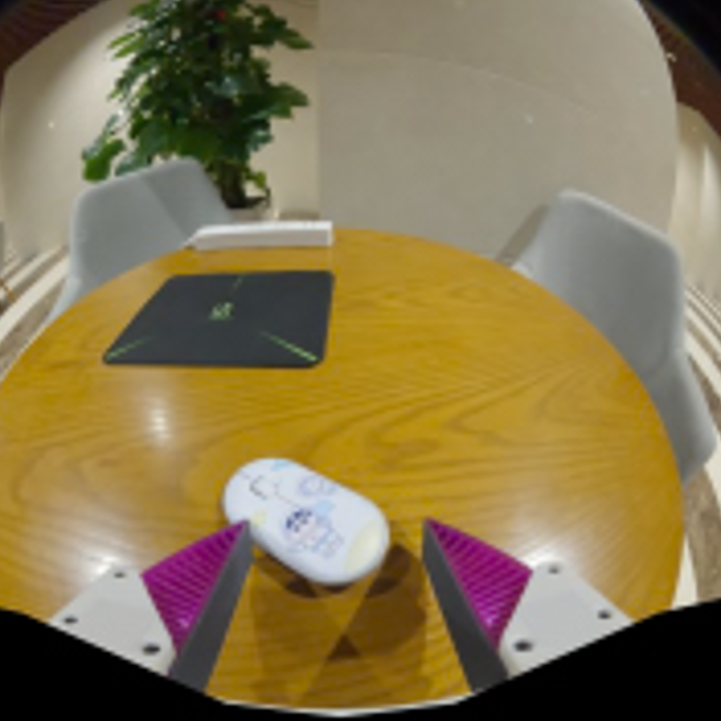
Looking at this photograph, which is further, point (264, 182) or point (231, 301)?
point (264, 182)

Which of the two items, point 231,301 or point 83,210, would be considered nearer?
point 231,301

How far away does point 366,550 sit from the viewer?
0.546 ft

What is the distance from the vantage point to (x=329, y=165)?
0.895 m

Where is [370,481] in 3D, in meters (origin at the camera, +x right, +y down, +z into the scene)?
(0.008, 0.082, 0.235)

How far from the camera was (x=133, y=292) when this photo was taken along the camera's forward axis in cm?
44.8

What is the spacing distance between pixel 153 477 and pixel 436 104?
105.1 centimetres

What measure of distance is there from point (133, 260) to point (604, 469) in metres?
1.250

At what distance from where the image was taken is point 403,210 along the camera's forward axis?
995mm

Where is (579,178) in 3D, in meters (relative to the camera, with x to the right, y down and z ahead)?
(0.743, -0.632, 0.913)

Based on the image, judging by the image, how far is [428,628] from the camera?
0.156 metres

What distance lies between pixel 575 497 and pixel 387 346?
22.4 centimetres

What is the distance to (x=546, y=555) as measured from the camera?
0.188m

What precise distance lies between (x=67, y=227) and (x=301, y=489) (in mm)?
5109

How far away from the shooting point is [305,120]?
3.001 meters

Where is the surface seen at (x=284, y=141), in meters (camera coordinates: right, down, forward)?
(-0.733, -2.275, 3.122)

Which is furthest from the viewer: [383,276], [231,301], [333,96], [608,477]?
[333,96]

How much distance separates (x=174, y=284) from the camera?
0.455 metres

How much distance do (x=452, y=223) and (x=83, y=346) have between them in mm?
1006

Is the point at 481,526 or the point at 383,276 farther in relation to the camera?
the point at 383,276

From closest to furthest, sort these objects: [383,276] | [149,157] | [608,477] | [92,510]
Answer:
[92,510]
[608,477]
[383,276]
[149,157]

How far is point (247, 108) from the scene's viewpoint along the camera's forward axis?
1.127 m

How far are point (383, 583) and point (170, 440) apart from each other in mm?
192
